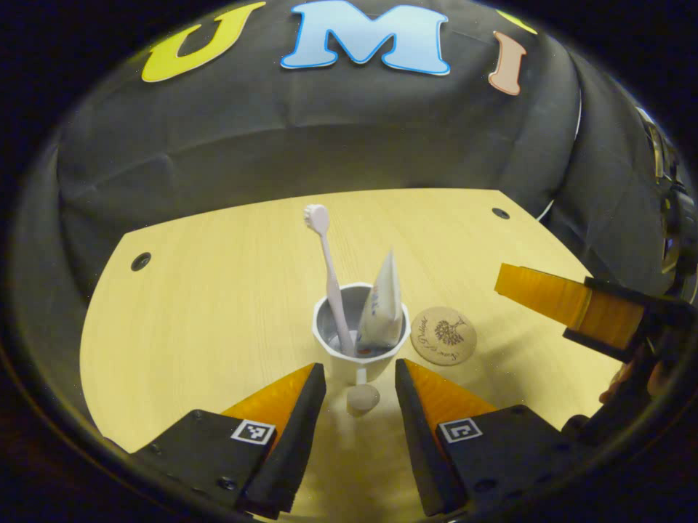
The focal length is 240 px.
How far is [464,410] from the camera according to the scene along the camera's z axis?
73mm

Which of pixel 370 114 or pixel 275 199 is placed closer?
pixel 370 114

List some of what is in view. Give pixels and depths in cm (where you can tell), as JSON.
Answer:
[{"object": "desk", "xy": [215, 305], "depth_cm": 28.8}, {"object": "toothbrush", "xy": [334, 295]}, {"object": "coaster", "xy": [443, 335], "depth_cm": 27.2}, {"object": "toothpaste", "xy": [380, 305]}, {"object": "cup", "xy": [361, 341]}]

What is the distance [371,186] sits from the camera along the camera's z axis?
542mm

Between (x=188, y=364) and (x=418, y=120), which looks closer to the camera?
(x=188, y=364)

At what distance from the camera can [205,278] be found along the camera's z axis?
12.75 inches

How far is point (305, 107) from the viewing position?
39.5cm

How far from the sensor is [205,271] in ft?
1.10

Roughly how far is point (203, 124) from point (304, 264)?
0.46 metres

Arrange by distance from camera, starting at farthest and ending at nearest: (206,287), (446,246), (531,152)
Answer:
(531,152) > (446,246) > (206,287)

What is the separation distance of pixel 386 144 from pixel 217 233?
440 mm

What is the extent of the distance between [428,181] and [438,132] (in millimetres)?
159

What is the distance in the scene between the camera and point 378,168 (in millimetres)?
515

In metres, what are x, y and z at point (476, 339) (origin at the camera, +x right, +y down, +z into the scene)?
(0.174, 0.122, 0.264)

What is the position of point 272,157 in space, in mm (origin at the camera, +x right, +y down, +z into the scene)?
(-177, -272, 458)

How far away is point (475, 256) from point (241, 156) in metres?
0.55

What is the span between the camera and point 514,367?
0.738ft

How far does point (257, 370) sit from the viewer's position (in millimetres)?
224
